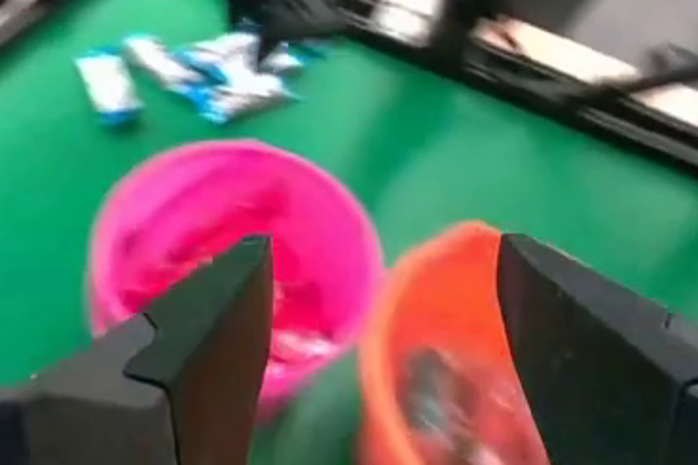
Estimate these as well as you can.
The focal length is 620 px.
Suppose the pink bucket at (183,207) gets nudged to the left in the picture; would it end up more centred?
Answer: no
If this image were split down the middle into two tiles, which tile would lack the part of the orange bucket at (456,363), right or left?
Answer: left
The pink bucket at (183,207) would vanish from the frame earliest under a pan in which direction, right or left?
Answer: right
